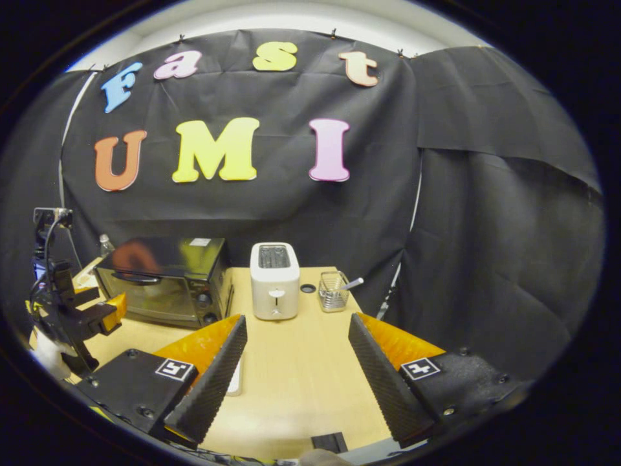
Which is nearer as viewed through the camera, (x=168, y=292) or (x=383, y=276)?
(x=168, y=292)

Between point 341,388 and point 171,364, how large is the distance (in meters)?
0.437

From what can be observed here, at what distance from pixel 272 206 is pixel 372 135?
567 millimetres

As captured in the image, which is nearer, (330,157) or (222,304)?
(222,304)

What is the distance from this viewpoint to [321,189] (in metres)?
0.824

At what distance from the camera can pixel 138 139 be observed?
54.9 centimetres

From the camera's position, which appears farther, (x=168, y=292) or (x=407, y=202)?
(x=407, y=202)

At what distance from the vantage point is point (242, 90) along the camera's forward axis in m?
0.629

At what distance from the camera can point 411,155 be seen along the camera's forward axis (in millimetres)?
838

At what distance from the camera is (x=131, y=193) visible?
60.9 cm

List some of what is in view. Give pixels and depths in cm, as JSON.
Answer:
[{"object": "white toaster", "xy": [275, 290], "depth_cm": 50.4}]

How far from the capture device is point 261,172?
0.760 m

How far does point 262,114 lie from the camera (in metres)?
0.687

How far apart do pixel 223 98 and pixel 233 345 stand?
932mm

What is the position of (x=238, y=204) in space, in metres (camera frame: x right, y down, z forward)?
(-0.282, -0.130, 0.775)

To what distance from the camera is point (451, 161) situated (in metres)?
0.637

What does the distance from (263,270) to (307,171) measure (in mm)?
489

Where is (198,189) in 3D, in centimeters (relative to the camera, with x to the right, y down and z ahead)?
(-43.3, -19.6, 71.3)
